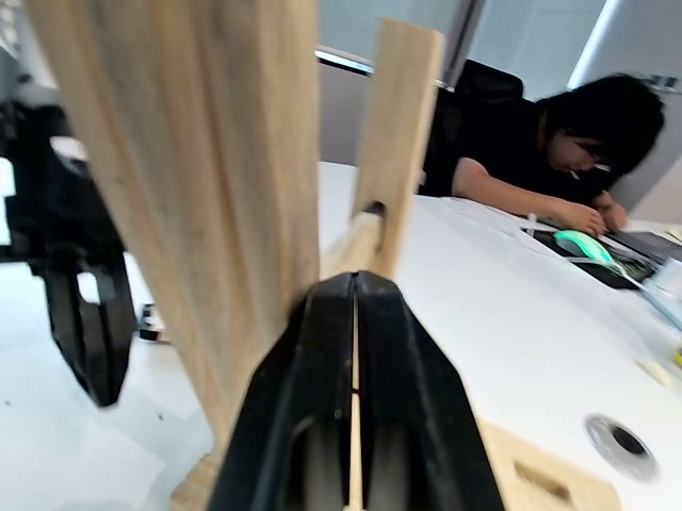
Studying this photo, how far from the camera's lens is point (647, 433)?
295 mm

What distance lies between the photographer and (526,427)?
270mm

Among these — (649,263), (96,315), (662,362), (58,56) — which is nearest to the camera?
(58,56)

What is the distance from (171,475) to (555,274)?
2.051 ft

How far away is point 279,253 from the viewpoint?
0.076 m

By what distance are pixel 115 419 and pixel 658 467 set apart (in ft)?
1.358

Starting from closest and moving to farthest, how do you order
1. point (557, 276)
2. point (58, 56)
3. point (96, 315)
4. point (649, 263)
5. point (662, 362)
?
1. point (58, 56)
2. point (96, 315)
3. point (662, 362)
4. point (557, 276)
5. point (649, 263)

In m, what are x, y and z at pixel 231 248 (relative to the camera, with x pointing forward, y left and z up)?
(0.078, 0.027, 0.006)

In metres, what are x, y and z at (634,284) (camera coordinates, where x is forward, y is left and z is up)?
(0.611, -0.548, -0.025)

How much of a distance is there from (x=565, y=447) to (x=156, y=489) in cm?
29.4

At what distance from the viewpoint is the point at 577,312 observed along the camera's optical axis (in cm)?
46.8

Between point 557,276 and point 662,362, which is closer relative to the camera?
point 662,362

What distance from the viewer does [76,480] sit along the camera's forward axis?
0.166 m

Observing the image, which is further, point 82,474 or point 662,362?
point 662,362

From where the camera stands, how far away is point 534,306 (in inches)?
17.96

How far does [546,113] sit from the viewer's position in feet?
2.963

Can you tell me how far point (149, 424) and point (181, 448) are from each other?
0.026 metres

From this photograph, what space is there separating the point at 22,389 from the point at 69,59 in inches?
9.06

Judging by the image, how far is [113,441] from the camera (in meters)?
0.187

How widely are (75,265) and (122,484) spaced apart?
0.386ft

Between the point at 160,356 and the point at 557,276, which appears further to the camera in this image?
the point at 557,276

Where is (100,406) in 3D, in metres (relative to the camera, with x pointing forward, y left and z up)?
(0.160, 0.121, -0.067)

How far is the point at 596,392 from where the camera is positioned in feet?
1.079
